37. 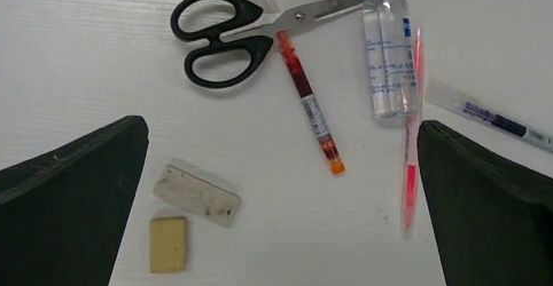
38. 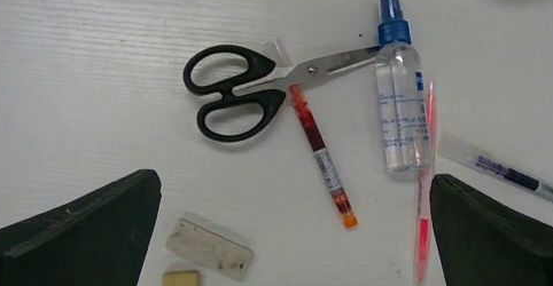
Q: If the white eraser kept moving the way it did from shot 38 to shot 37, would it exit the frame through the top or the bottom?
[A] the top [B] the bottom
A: A
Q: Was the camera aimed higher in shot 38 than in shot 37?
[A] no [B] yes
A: B
